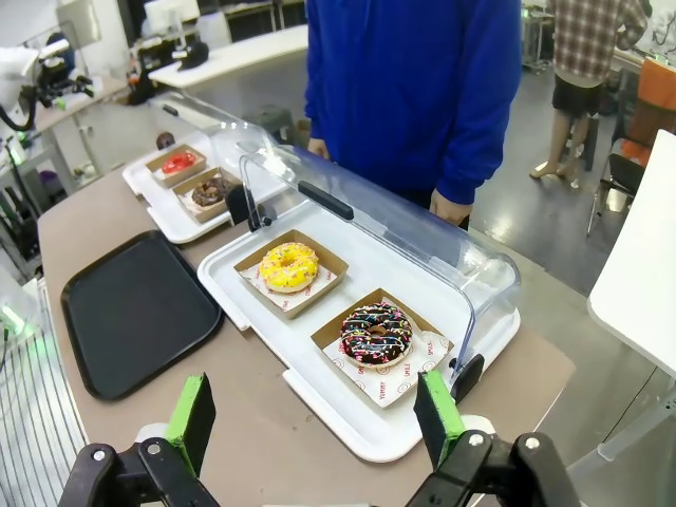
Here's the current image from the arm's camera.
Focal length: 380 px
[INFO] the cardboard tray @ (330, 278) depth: 60 cm
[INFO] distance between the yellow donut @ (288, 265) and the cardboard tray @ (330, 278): 7 cm
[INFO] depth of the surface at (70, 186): 187 cm
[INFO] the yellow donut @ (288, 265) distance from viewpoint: 61 cm
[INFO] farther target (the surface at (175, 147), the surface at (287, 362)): the surface at (175, 147)
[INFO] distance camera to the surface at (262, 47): 197 cm
